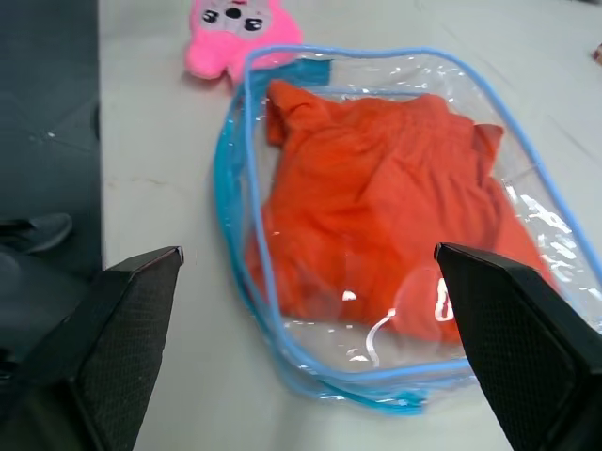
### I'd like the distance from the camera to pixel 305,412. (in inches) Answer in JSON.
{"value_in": 7}

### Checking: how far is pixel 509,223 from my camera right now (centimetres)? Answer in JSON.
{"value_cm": 23}

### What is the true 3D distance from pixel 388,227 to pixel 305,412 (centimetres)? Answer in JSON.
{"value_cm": 11}

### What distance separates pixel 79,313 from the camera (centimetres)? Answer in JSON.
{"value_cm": 6}

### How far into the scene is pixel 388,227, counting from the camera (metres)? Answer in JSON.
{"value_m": 0.22}

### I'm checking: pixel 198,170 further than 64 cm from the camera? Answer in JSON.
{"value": false}

